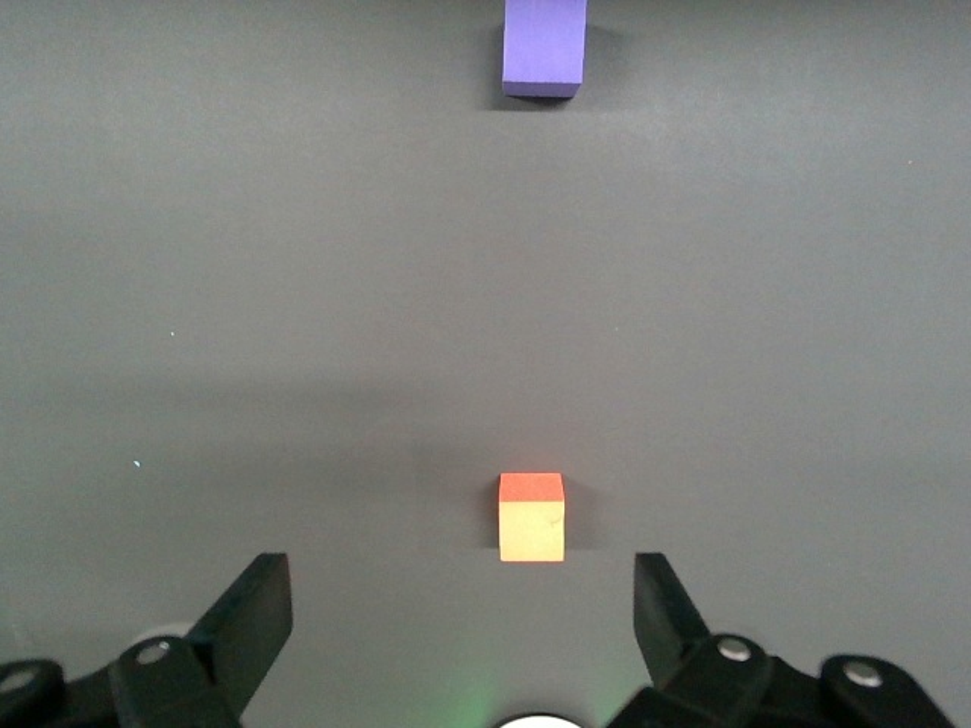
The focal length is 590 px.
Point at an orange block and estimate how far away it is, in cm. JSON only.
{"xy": [531, 496], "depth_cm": 54.7}
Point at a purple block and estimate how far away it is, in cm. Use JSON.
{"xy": [543, 29], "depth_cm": 43.5}
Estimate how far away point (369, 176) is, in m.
0.52
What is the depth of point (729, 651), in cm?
10.4
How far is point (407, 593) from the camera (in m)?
0.63
